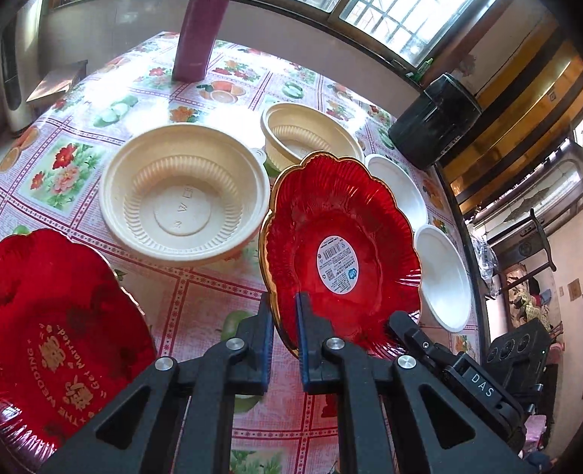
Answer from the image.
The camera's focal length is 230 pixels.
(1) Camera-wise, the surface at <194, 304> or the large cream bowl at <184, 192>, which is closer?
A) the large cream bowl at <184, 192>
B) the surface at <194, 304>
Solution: B
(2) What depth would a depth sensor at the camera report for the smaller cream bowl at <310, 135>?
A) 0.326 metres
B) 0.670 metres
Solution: A
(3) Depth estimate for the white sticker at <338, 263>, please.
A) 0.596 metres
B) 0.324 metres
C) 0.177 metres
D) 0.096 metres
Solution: C
